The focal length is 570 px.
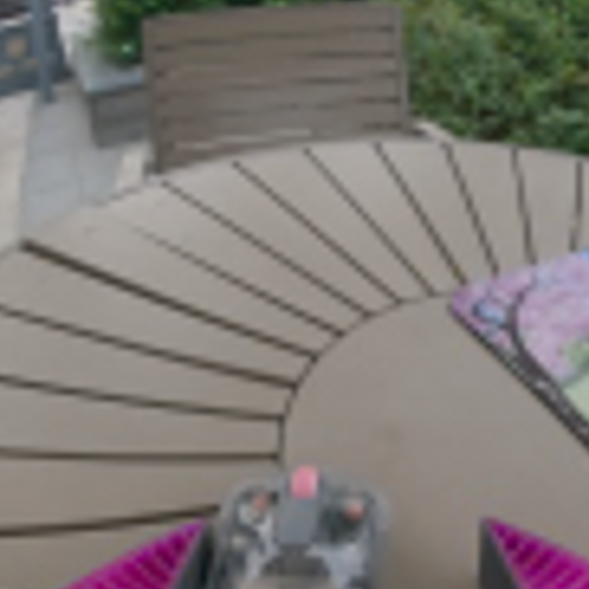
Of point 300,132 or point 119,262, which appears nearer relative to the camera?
point 119,262

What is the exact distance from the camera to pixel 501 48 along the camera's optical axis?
2.253 metres

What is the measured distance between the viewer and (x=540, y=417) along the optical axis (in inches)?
10.15

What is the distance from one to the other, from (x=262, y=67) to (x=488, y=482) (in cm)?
90.8

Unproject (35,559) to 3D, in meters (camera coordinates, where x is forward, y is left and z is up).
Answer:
(0.204, 0.114, -0.111)

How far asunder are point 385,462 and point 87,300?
22.6cm

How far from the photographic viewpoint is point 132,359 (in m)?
0.311

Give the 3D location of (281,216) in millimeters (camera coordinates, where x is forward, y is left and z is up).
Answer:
(447, 11, 62)

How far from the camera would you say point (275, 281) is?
14.60 inches

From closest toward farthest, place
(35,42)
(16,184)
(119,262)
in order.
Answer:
(119,262), (16,184), (35,42)

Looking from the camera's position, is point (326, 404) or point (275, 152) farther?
point (275, 152)

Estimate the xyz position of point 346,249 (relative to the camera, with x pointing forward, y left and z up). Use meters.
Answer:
(0.401, -0.036, 0.032)

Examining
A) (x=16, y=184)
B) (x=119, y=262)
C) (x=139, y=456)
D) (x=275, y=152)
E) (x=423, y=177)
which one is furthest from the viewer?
(x=16, y=184)

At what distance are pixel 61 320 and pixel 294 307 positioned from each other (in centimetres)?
15.1

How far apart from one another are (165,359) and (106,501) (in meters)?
0.098

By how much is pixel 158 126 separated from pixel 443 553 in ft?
3.039

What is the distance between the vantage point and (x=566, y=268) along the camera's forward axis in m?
0.362

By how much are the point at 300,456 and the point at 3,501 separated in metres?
0.146

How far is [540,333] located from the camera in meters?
0.307

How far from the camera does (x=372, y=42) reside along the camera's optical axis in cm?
99.4

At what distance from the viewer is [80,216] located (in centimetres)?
46.3

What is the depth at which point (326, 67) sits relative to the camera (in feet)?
3.253
